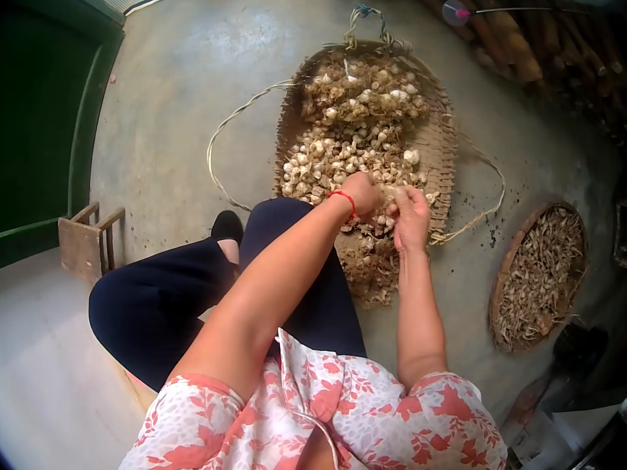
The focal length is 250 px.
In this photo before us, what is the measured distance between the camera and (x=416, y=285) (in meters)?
0.397

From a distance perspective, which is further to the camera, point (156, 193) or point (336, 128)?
point (156, 193)

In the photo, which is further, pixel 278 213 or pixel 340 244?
pixel 340 244

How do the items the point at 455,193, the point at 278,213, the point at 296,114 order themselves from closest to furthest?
1. the point at 278,213
2. the point at 296,114
3. the point at 455,193

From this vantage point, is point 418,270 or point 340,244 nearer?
point 418,270

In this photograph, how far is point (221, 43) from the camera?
53.8 cm

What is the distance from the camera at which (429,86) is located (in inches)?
18.43

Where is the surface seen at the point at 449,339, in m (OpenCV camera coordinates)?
(0.468, 0.364, 0.732)

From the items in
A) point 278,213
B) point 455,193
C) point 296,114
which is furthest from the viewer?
point 455,193

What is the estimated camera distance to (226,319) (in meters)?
0.227

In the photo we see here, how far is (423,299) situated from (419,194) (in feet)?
0.622

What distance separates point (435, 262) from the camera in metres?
0.662

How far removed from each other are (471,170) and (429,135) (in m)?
0.175

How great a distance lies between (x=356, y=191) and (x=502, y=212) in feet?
1.890

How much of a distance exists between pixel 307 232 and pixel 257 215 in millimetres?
128

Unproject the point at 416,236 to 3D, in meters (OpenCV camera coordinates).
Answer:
(0.172, 0.002, 0.401)

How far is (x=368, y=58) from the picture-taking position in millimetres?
445

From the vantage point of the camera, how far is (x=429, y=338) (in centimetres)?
36.9

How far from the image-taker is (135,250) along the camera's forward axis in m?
0.675

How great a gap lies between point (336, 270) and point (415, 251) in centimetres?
13.8

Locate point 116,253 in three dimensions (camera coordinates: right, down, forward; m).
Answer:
(-0.687, 0.069, 0.683)

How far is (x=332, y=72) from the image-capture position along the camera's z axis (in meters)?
0.450

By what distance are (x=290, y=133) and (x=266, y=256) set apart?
1.188 ft
